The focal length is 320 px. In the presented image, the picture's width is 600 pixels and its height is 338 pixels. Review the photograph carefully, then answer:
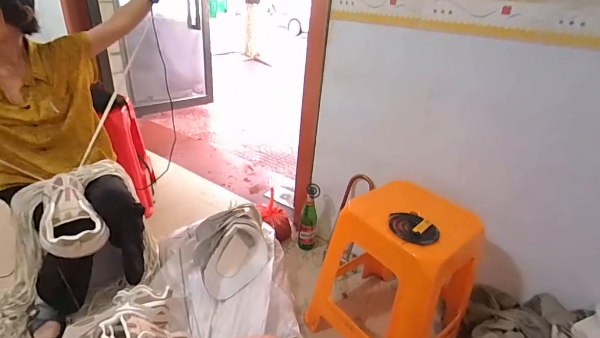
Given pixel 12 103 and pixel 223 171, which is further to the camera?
pixel 223 171

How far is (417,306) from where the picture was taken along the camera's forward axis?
76.5cm

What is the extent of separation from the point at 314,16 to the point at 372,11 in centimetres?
25.1

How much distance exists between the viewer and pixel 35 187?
94.7cm

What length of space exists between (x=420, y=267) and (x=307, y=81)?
32.86 inches

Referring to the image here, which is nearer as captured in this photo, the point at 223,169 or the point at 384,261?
the point at 384,261

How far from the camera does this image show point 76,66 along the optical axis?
1065 millimetres

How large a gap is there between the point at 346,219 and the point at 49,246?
75.9cm

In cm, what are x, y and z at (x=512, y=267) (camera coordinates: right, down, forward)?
(75.2, 34.9, 114.4)

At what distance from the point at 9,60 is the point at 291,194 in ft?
4.00

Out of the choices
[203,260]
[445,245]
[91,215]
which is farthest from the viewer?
[203,260]

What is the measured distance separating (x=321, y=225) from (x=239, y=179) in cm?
67.8

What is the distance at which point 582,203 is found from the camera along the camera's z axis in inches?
31.82

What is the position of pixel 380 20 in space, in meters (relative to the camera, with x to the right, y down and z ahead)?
(0.248, -0.457, 0.994)

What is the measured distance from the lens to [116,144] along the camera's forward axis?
132.5 cm

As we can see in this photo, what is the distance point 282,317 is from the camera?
104.9 cm

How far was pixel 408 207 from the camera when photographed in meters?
0.88

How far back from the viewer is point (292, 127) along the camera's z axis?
2.76 metres

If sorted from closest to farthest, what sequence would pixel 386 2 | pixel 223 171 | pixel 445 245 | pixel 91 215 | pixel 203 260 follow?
1. pixel 445 245
2. pixel 91 215
3. pixel 386 2
4. pixel 203 260
5. pixel 223 171

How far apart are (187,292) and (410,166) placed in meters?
0.95

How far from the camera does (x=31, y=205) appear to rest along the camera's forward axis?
3.070 ft

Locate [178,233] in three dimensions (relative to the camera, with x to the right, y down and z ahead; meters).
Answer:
(-0.466, 0.247, 1.242)
